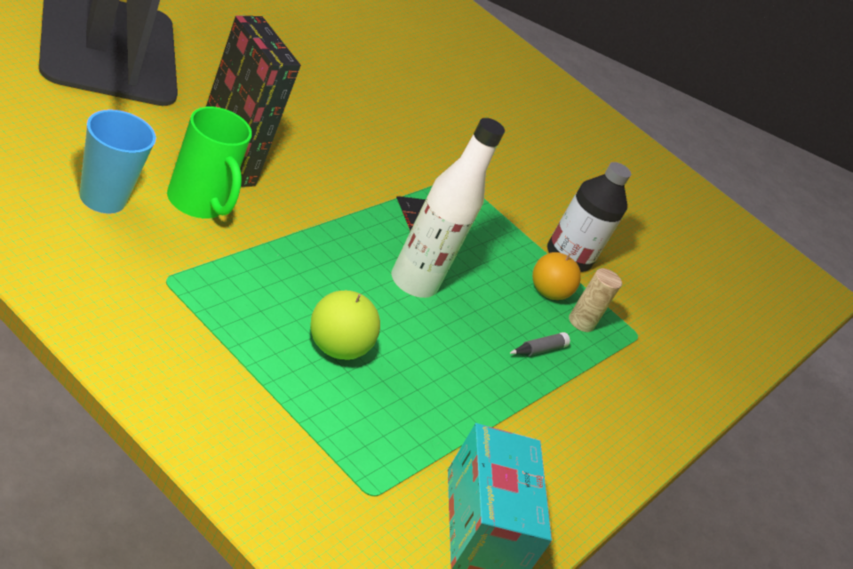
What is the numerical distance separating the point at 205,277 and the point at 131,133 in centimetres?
17.9

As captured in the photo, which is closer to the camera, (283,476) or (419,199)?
(283,476)

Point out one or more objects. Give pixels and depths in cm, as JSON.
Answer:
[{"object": "cylinder", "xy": [595, 300], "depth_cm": 149.1}, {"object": "bottle", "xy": [592, 217], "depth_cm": 156.3}]

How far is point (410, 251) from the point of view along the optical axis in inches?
55.94

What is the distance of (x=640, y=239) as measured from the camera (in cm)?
174.3

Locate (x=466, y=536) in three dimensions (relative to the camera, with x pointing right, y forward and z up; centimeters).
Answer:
(3.8, 114.4, -23.4)

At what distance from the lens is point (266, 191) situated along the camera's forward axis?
58.72 inches

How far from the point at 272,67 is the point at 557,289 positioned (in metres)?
0.440

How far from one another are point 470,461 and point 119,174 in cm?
48.3

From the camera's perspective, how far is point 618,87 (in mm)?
4317

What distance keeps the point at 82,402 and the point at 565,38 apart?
139.00 inches

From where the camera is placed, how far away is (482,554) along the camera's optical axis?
114.6 cm

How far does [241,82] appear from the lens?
4.656ft

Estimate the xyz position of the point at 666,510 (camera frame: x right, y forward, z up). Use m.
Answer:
(0.540, 2.768, -0.508)

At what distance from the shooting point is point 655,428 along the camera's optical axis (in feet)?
4.714

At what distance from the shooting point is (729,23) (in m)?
4.313

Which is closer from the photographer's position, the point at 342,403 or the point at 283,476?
the point at 283,476

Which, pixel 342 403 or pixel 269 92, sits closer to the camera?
pixel 342 403
